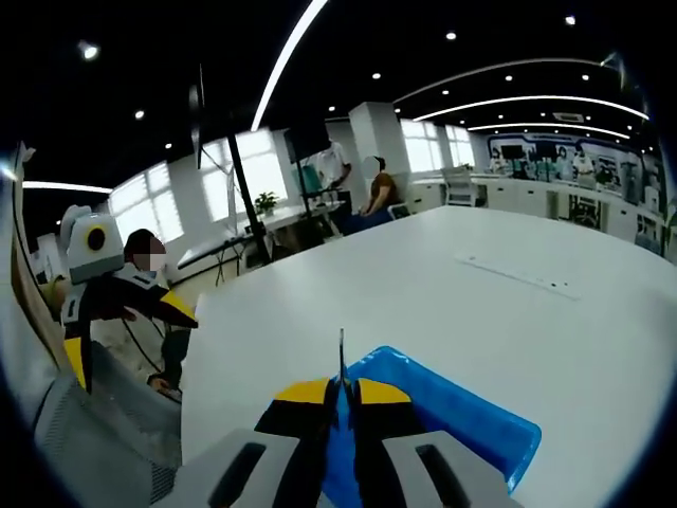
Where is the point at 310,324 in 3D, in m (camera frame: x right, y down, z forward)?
(-0.050, 0.087, 0.351)

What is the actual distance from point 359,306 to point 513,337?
0.25m

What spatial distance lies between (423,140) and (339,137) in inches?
83.99

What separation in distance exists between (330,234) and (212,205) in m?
2.52

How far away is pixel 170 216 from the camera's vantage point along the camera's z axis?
304.1 cm

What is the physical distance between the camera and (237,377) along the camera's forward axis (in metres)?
0.26

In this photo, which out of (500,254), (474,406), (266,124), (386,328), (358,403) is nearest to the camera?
(358,403)

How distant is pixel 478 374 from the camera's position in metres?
0.19

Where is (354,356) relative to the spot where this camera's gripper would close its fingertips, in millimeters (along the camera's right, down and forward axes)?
(13, 46, 141)

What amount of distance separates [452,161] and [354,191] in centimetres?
313.0

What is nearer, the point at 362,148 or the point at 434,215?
the point at 434,215

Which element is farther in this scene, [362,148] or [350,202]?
[362,148]

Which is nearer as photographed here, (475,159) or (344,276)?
(344,276)

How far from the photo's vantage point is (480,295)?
31.2 centimetres

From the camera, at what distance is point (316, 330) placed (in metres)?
0.33

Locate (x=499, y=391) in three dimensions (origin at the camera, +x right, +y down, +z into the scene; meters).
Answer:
(0.160, 0.122, 0.159)

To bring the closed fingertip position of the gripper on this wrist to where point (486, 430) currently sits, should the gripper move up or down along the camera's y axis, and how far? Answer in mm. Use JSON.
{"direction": "down", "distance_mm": 58}

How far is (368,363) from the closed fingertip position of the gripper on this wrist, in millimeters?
71

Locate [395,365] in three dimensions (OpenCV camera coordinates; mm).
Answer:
(48, 86, 185)

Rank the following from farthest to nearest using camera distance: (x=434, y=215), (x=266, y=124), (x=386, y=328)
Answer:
(x=266, y=124)
(x=434, y=215)
(x=386, y=328)

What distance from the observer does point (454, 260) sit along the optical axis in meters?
0.45

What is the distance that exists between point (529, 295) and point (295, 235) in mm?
2660

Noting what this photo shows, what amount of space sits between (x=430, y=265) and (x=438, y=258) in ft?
0.13

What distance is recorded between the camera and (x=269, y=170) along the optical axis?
369.8 cm

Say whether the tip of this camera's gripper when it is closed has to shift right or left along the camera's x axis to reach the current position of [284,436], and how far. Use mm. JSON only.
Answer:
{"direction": "left", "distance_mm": 21}

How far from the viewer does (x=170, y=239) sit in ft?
10.28

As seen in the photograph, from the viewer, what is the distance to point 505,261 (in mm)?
385
